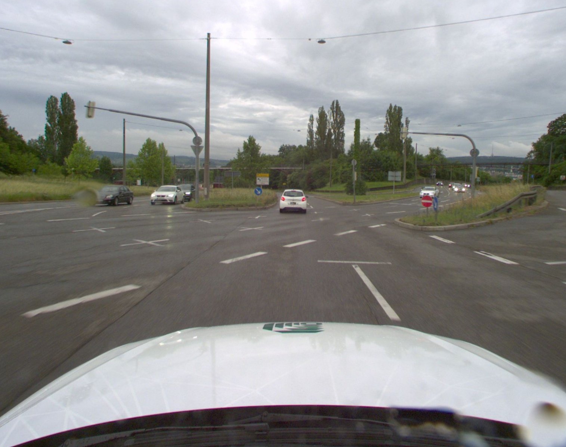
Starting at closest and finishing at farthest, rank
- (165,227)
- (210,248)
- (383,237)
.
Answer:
(210,248), (383,237), (165,227)

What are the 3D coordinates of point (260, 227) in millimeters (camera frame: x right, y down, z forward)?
(-852, 123, 13934)

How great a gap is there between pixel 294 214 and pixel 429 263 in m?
13.8

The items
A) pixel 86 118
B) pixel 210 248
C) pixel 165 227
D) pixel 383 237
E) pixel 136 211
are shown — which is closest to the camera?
pixel 210 248

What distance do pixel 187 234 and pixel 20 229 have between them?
5283 millimetres

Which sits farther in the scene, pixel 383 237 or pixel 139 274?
pixel 383 237

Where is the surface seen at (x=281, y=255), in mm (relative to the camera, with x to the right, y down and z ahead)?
(-43, 687, 8407)

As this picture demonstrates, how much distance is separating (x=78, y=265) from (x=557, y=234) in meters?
13.0

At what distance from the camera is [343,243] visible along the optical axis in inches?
401

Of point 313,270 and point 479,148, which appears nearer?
point 313,270

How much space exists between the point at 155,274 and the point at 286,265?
8.02 feet

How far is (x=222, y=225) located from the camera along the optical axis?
14.7 meters

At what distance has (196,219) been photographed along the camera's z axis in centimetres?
1672

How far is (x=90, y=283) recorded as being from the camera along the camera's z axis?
5.85 meters

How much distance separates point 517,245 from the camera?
9632mm

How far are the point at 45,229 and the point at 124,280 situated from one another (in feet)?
25.5

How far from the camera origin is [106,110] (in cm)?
2107

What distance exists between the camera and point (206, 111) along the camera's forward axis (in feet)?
83.3

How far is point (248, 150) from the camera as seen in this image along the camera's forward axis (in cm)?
6514

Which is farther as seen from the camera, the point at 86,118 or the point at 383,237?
the point at 86,118

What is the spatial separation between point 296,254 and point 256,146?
58.4 metres

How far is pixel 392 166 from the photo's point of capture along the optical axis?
7808cm

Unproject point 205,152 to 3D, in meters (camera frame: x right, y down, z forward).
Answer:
(-5.63, -5.12, 25.82)
